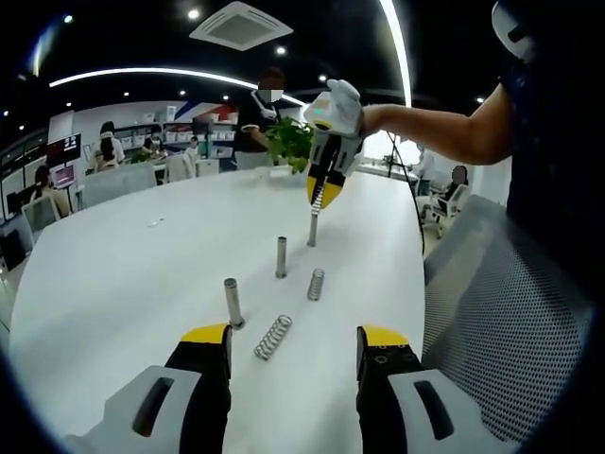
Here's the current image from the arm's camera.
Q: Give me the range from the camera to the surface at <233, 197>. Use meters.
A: Depth: 0.655 meters.
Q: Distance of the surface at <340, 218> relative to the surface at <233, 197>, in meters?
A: Roughly 0.371 meters.
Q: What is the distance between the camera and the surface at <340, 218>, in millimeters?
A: It's roughly 521 millimeters from the lens.
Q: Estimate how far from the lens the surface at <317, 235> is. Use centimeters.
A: Approximately 41.5 centimeters.
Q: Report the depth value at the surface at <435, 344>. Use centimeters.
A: 19.9 centimeters, roughly.
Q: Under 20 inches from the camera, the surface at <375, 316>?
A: yes
